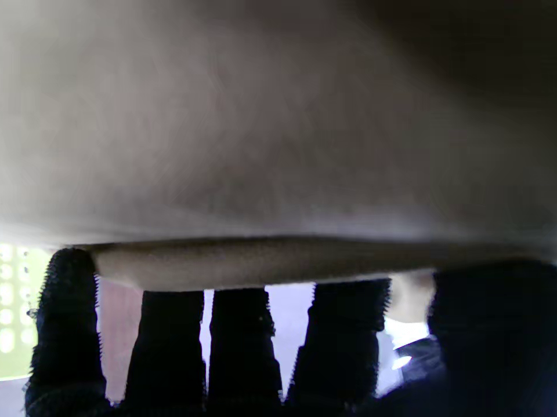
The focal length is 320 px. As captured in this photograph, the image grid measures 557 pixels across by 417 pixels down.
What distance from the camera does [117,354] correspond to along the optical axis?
0.52 metres

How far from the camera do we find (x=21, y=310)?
23.0 cm

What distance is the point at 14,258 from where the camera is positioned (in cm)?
23.6

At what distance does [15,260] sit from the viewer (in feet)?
0.78

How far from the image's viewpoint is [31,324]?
0.763ft

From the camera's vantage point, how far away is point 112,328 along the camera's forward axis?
20.69 inches

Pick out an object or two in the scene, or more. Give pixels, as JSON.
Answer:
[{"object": "pillowcase", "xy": [244, 162]}]

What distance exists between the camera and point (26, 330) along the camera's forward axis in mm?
228

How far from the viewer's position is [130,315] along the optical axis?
1.815 feet
